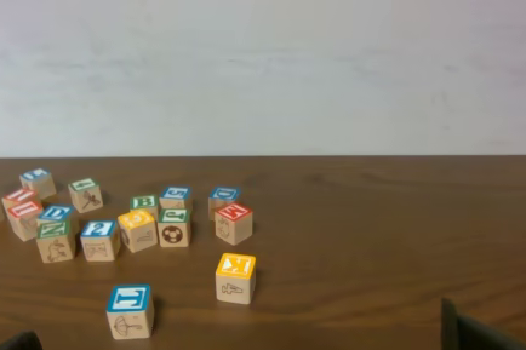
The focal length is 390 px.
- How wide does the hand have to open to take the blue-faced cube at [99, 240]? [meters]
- The blue-faced cube at [99, 240] is roughly 0.037 metres across.
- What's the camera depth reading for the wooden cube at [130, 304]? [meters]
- From the viewpoint of this photo, the wooden cube at [130, 304] is 0.301 metres away.
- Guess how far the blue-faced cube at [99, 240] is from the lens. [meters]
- In this image, the depth of the blue-faced cube at [99, 240] is roughly 0.380 metres.
